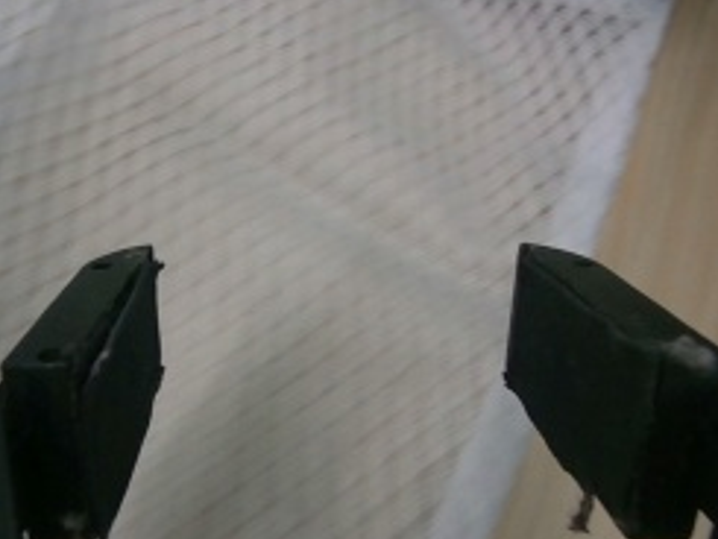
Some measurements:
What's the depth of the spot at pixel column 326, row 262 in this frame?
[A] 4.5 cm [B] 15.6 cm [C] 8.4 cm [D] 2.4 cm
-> B
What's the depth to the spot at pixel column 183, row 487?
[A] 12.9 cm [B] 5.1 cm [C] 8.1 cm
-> A
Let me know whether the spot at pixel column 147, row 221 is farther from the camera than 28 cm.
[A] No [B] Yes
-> A
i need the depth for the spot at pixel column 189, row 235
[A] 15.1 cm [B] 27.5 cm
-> A
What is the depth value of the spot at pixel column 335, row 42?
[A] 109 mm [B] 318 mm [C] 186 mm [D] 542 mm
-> C
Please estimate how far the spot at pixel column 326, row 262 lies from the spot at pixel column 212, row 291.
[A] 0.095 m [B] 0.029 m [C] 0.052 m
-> B
